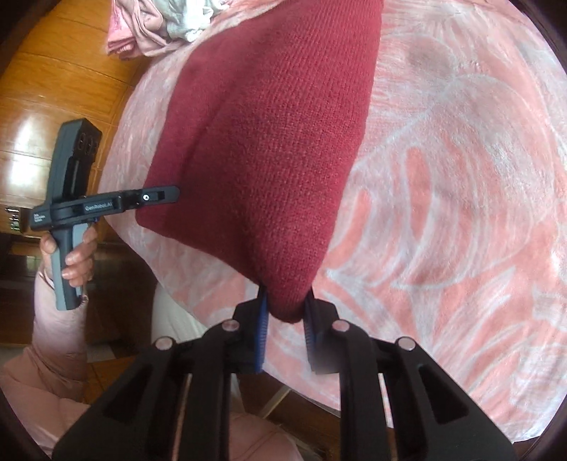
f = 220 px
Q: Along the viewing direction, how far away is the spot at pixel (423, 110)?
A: Roughly 11.4 cm from the viewpoint.
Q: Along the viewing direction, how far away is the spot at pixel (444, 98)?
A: Roughly 10.4 cm from the viewpoint.
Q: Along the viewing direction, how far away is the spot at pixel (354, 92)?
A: Roughly 11.4 cm from the viewpoint.
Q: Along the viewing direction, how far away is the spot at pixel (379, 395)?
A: Roughly 4.6 cm from the viewpoint.
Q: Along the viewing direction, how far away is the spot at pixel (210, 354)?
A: Roughly 6.5 cm from the viewpoint.
